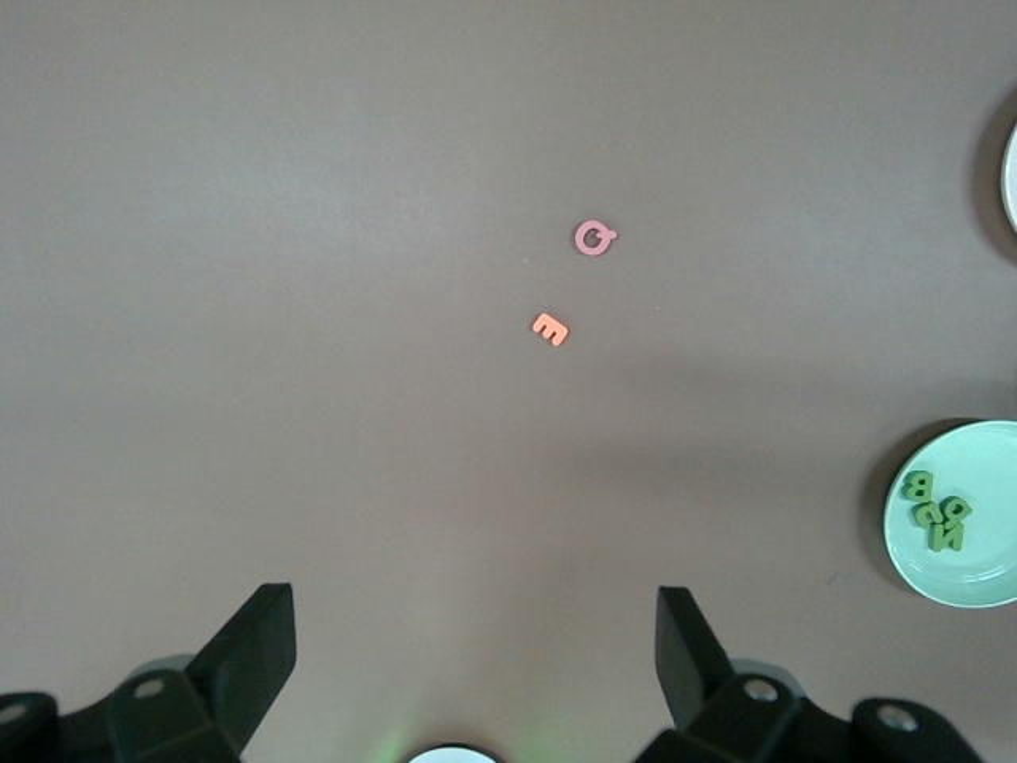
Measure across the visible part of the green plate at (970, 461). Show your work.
Real size ≈ 18.2 cm
Opposite edges: (951, 431), (951, 604)
Size in pixels = 604 - 431 = 173 px
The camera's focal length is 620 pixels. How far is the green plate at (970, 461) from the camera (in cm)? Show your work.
Distance = focal length × real size / size in pixels = 620 × 18.2 / 173 = 65.2 cm
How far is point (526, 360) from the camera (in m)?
0.622
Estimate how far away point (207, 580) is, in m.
0.676
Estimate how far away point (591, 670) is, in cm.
68.4
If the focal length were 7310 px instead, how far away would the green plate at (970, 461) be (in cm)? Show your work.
Distance = focal length × real size / size in pixels = 7310 × 18.2 / 173 = 769.0 cm
